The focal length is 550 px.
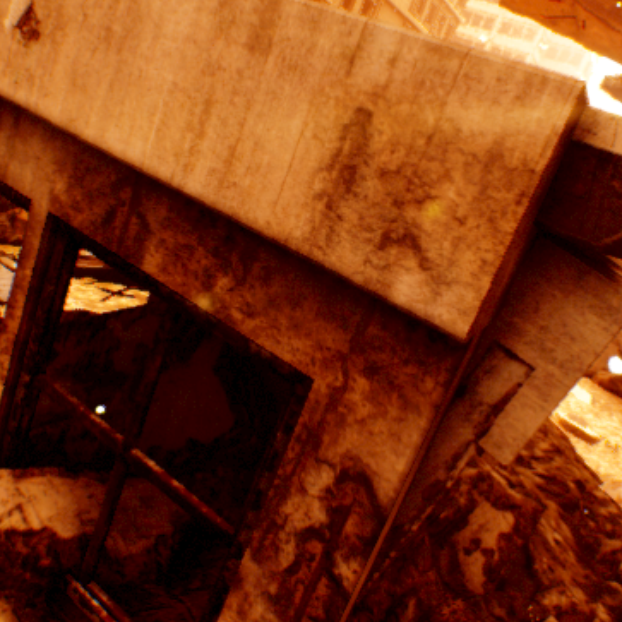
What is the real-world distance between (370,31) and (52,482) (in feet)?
8.02

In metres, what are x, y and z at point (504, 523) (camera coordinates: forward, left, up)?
(4.16, -1.43, -1.53)

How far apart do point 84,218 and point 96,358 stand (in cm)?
189

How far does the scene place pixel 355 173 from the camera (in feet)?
4.83

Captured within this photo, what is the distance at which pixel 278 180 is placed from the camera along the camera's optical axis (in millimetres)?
1595

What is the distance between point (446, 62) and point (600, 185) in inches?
20.4

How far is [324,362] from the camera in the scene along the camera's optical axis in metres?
1.76

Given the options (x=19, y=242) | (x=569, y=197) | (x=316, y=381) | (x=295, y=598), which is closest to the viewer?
(x=569, y=197)

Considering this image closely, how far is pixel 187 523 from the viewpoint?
325 centimetres

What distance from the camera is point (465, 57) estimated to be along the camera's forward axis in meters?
1.28

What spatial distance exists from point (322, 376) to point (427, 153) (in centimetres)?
77

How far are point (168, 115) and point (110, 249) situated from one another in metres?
0.64

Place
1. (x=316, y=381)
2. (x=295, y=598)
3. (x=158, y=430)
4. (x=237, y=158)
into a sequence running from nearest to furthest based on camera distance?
1. (x=237, y=158)
2. (x=316, y=381)
3. (x=295, y=598)
4. (x=158, y=430)

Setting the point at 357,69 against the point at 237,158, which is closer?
the point at 357,69

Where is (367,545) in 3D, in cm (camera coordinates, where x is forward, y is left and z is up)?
(178, -18, -71)

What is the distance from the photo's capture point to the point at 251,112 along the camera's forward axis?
161cm

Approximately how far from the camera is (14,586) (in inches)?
99.3

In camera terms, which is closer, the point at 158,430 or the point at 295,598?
the point at 295,598

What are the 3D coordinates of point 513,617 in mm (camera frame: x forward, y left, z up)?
(3864, -1367, -2021)

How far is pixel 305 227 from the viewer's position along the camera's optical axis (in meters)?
1.57

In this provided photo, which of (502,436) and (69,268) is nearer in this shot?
(502,436)

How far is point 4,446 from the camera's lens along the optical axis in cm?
276

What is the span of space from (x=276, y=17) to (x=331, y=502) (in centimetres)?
149
